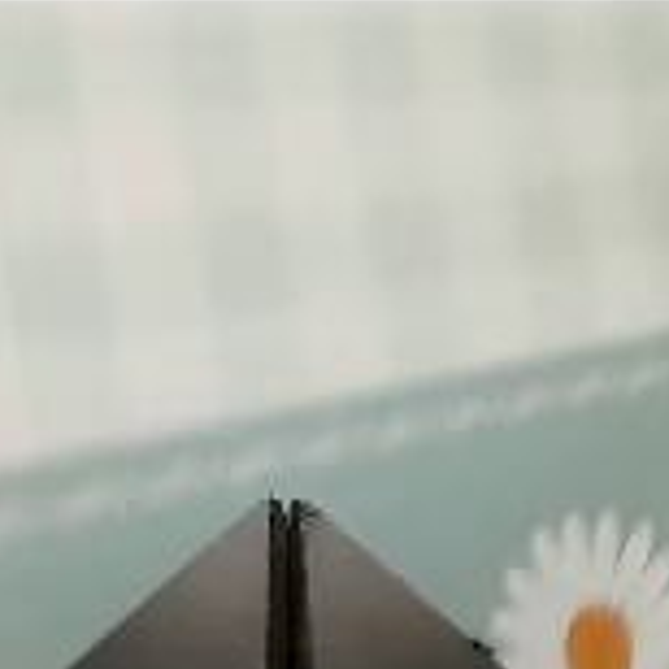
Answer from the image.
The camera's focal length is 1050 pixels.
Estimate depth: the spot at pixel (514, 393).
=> I'd say 19.1in.
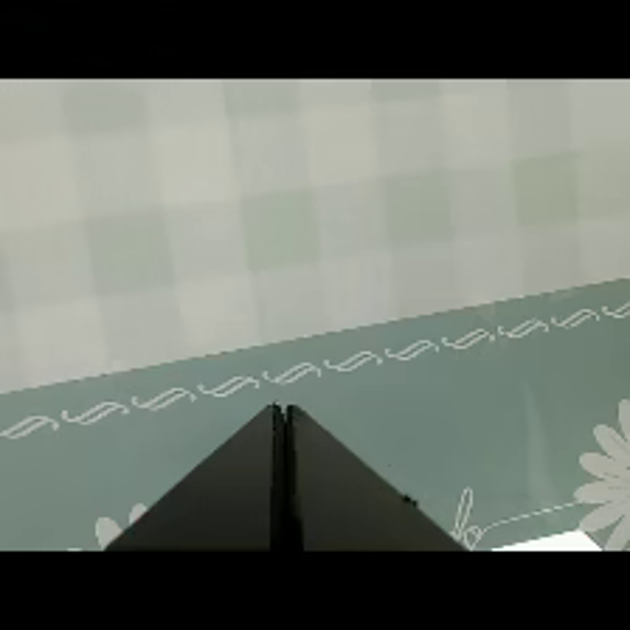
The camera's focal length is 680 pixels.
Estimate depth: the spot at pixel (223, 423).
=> I'd say 14.3in.
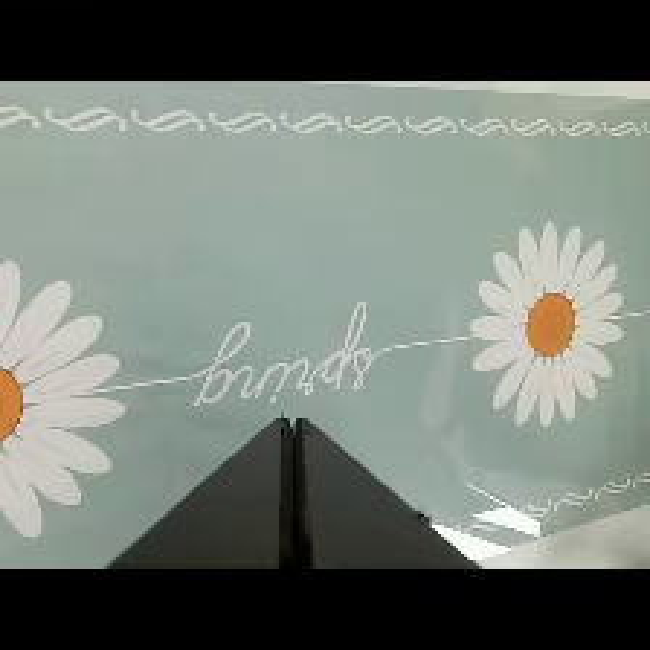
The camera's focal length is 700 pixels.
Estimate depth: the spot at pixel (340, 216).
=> I'd say 13.8in.
